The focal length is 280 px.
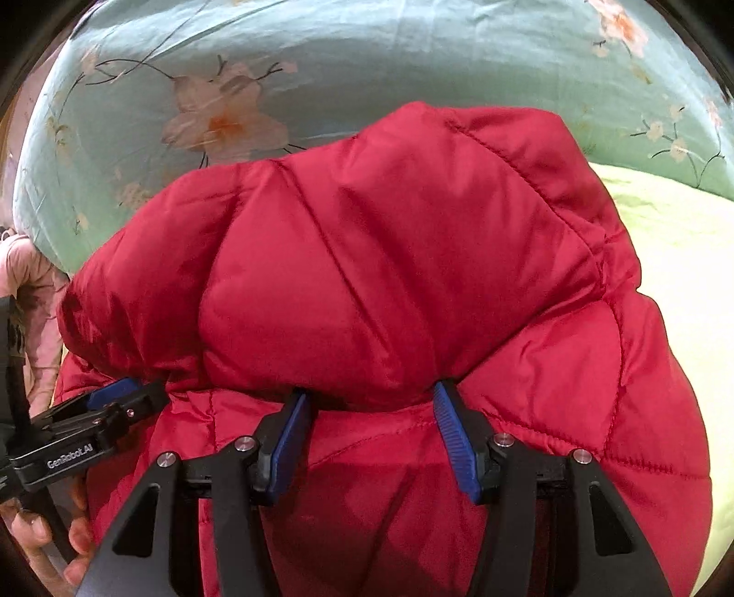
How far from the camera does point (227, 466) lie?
60mm

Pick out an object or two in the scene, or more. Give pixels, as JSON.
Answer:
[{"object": "lime-green bedsheet", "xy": [678, 285]}]

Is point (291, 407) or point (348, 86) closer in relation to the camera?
point (291, 407)

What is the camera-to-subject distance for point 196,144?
16.9 cm

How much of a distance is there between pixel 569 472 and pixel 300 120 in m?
0.236

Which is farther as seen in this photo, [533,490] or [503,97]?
[503,97]

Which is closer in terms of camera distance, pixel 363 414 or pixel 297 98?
pixel 363 414

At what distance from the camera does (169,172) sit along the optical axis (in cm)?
18.8

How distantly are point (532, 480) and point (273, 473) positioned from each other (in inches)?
2.68

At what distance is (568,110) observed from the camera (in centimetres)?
12.3

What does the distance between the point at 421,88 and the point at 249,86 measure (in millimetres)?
115

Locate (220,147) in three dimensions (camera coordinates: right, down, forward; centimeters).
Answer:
(-12.3, -13.5, 17.6)

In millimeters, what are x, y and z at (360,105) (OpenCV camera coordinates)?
(-7, -139, 152)

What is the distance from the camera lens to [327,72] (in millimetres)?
127

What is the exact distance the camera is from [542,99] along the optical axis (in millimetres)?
123

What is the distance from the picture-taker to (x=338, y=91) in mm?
141

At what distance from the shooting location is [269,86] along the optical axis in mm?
133
